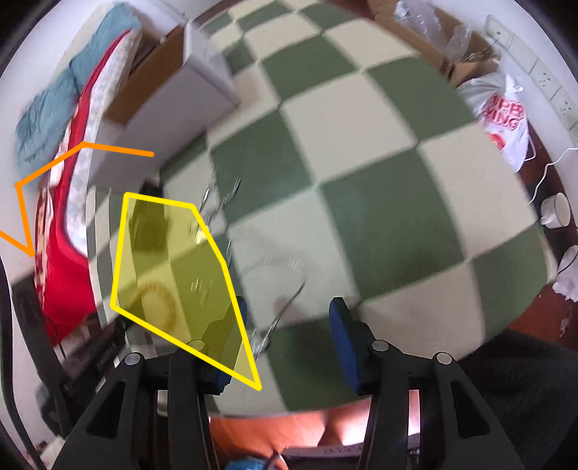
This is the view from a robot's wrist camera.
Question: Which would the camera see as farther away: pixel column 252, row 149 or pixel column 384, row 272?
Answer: Pixel column 252, row 149.

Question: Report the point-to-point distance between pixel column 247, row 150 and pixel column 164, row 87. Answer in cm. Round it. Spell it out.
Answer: Nine centimetres.

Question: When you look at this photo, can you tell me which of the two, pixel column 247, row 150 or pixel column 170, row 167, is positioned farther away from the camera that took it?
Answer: Pixel column 170, row 167.

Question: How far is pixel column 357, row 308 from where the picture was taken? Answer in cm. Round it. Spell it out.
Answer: Twelve centimetres.

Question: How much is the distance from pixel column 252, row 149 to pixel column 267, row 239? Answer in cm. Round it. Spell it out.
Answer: Seven centimetres.

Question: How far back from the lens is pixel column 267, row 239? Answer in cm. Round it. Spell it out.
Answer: Fifteen centimetres.

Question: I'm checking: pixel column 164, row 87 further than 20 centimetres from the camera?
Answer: No.

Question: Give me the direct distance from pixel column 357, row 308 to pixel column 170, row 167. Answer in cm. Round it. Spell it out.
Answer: Twenty-one centimetres.

